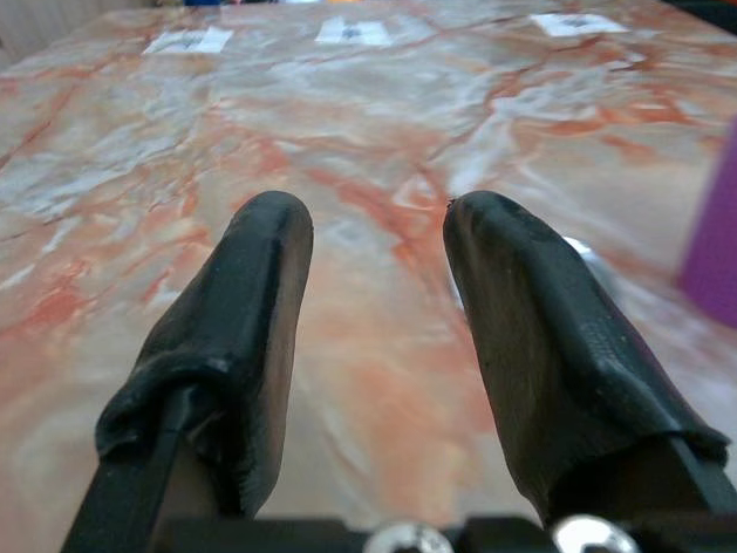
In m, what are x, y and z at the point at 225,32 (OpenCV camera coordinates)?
(-0.196, -0.333, 0.628)

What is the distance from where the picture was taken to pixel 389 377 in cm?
19.8

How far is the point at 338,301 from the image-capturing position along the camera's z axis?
23.3cm

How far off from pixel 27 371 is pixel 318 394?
13.3 cm

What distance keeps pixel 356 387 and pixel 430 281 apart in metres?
0.074

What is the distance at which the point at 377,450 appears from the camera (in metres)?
0.174

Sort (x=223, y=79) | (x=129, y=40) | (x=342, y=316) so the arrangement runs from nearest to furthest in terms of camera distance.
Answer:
(x=342, y=316) → (x=223, y=79) → (x=129, y=40)

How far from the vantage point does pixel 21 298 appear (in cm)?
24.3

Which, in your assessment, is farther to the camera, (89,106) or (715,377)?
(89,106)

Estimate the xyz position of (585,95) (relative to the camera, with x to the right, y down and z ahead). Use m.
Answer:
(0.197, -0.165, 0.418)

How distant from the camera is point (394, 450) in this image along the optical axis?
17.4 centimetres

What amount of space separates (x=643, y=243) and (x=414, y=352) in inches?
5.97

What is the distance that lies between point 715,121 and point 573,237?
222 millimetres

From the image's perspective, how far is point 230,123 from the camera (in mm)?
397

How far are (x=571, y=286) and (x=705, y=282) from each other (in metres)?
0.194

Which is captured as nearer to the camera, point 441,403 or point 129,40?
point 441,403

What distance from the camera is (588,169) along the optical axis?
321 millimetres

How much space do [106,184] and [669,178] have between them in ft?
1.275

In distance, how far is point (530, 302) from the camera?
6.5 cm

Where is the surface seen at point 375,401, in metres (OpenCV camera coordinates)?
(0.003, 0.051, 0.190)

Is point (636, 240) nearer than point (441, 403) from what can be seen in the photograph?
No

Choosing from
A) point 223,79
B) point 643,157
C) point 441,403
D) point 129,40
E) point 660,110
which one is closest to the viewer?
point 441,403

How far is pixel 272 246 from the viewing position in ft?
0.236
